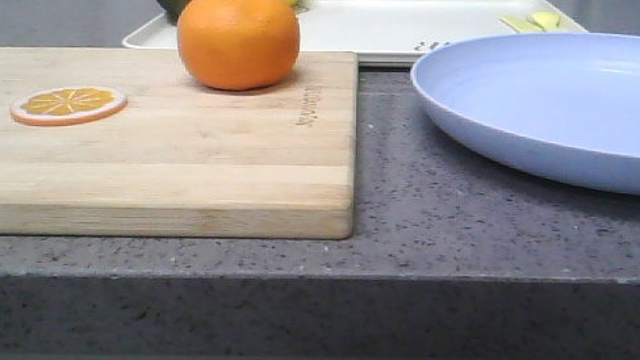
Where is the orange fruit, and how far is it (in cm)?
(231, 37), 36.2 cm
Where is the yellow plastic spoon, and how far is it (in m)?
(546, 20), 0.601 m
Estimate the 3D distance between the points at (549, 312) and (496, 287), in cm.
2.5
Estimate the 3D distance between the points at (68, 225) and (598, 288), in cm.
21.0
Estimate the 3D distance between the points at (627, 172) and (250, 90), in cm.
21.5
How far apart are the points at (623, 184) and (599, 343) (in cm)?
6.8
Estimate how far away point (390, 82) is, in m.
0.486
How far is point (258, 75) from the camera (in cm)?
37.6
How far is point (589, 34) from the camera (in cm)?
46.0
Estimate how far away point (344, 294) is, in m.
0.246
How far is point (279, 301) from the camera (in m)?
0.248
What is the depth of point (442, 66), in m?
0.420
